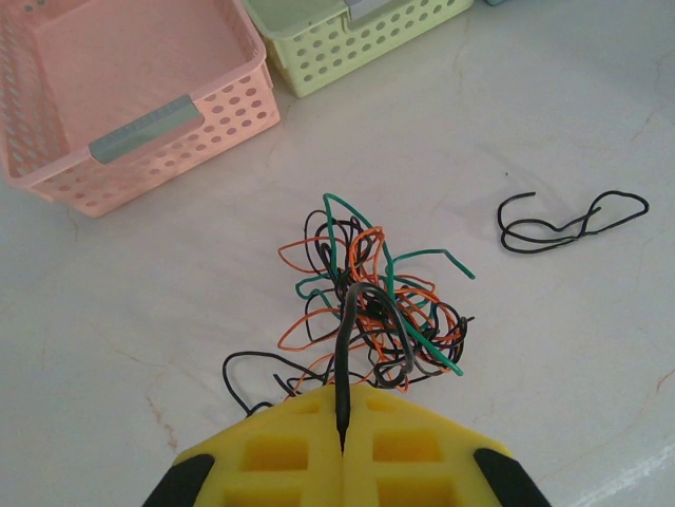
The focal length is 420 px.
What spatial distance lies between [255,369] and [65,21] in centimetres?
44.0

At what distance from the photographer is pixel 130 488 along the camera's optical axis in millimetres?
287

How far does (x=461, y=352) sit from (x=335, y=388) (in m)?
0.222

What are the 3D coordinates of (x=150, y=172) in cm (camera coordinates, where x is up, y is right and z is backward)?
(6.7, -15.6, -34.3)

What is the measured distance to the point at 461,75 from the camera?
0.370 m

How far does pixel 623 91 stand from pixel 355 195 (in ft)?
0.793

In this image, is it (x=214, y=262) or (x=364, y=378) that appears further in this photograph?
(x=214, y=262)

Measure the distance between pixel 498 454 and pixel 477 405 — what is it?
23.6 centimetres

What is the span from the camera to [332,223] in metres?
0.327

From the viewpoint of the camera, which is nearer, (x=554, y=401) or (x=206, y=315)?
(x=554, y=401)

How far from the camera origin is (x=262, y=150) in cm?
36.9

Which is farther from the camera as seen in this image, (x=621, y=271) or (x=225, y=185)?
(x=225, y=185)

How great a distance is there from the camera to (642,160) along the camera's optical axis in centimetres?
32.2

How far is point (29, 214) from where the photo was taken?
1.237ft

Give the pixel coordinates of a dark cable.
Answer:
(348,327)

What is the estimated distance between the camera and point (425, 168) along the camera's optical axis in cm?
34.3

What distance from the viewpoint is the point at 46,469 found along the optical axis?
0.981 feet

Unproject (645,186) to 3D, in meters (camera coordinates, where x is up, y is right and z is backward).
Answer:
(0.051, 0.236, -0.315)
